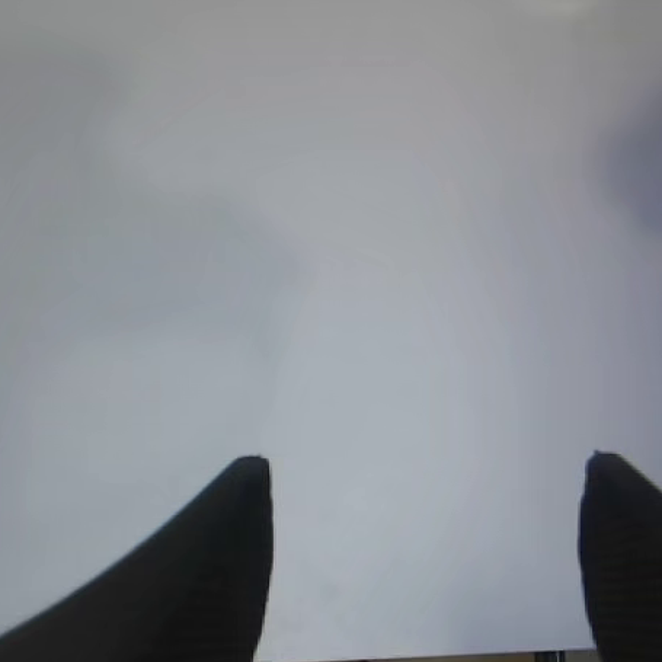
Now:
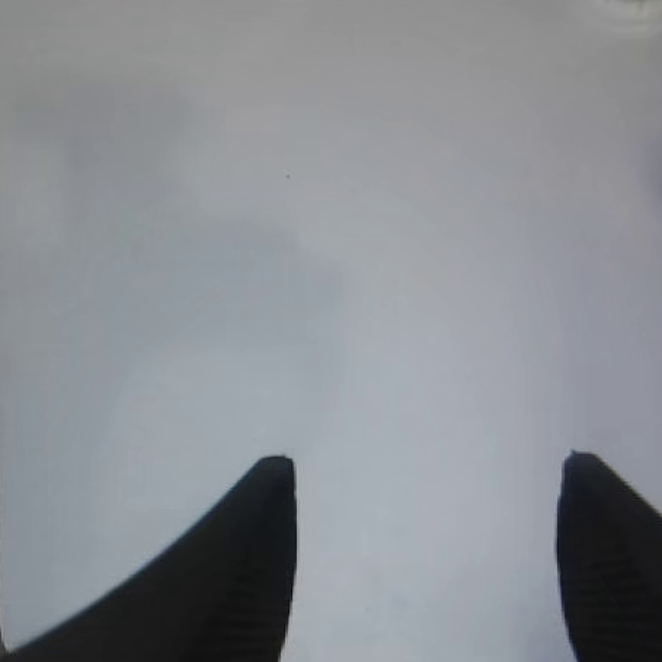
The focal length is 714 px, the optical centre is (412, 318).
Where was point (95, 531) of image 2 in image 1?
[7, 527]
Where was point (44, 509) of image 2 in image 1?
out of view
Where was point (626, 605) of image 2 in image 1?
on the gripper
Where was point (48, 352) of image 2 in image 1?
out of view
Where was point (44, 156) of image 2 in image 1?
out of view
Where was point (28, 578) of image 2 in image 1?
out of view
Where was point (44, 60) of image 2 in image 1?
out of view
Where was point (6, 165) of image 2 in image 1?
out of view
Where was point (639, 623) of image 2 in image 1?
on the gripper
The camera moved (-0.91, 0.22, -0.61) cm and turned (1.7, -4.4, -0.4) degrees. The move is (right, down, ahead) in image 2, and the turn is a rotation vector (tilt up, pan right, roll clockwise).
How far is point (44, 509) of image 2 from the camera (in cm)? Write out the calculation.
Same point in image 1: out of view, so can't triangulate
Estimated depth ≈ 40.8 cm
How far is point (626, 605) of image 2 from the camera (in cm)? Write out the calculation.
Same point in image 1: it moves with the camera, so can't triangulate
Estimated depth ≈ 8.7 cm
